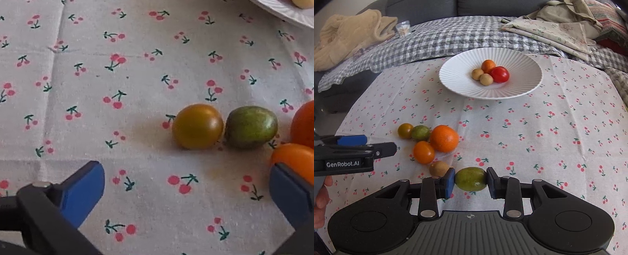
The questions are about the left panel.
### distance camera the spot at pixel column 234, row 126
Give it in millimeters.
roughly 205 mm

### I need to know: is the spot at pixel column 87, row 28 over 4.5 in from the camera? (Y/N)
Y

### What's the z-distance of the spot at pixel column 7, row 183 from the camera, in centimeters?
roughly 19.5 cm

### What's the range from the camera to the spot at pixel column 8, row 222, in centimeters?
roughly 8.7 cm

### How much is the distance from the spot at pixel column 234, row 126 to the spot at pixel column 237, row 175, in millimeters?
roughly 31 mm

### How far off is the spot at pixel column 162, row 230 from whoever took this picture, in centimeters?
roughly 18.6 cm

